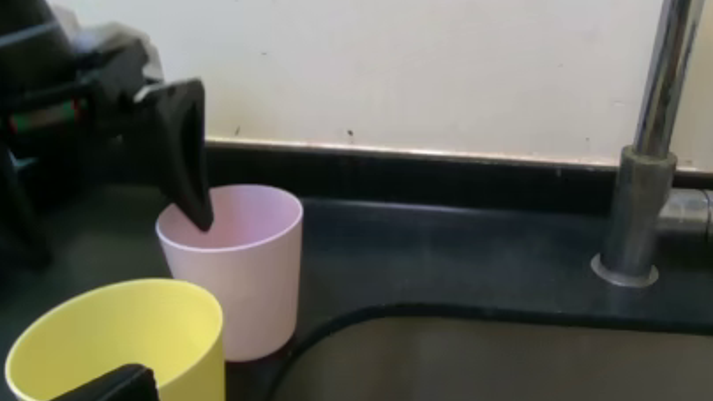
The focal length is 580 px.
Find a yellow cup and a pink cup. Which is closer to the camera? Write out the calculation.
Yellow cup: pixel (145, 322), depth ≈ 26.2 cm
Pink cup: pixel (239, 260), depth ≈ 28.9 cm
Comparison: 26.2 < 28.9
Closer: yellow cup
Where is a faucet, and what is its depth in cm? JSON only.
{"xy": [655, 209], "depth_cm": 39.4}
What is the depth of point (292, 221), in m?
0.32
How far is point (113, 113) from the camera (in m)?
0.26
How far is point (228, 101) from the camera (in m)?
0.49
